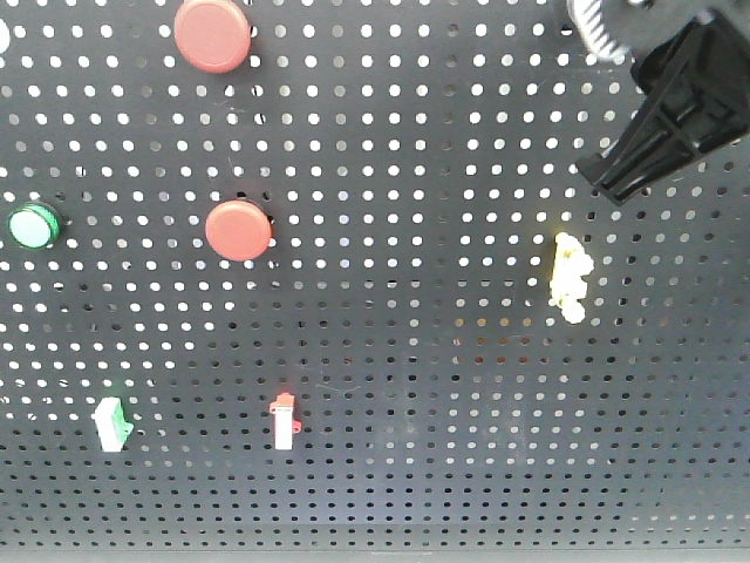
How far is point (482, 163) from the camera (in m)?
0.35
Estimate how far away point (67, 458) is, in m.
0.46
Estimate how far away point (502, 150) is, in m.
0.35
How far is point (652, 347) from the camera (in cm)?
41.3
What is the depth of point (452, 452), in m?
0.46
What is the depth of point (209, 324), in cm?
40.0
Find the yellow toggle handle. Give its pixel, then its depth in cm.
(574, 262), 34.4 cm
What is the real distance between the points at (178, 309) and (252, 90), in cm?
15.6
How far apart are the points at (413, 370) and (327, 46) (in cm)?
22.5
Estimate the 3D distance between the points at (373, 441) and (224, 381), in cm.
12.4
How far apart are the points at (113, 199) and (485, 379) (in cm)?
28.1
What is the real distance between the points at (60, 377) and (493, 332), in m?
0.31
